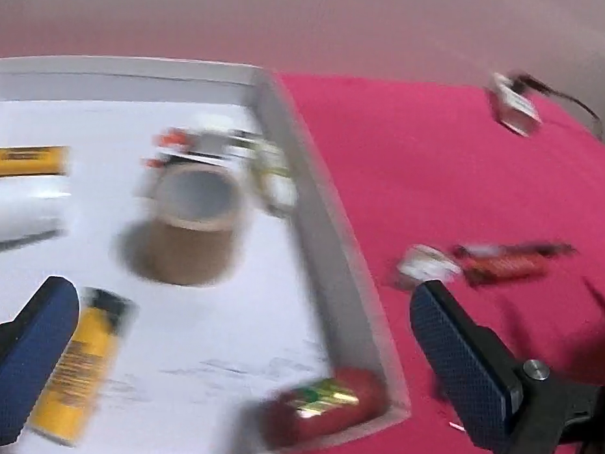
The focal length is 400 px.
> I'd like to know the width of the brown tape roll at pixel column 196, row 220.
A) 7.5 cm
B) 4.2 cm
B)
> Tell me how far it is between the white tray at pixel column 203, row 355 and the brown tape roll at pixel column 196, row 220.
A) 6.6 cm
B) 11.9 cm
A)
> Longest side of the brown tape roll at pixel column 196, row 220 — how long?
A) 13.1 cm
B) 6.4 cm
B)
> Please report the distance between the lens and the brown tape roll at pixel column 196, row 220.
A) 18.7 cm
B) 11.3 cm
A)
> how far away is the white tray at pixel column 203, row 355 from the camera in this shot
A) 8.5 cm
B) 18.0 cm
B)
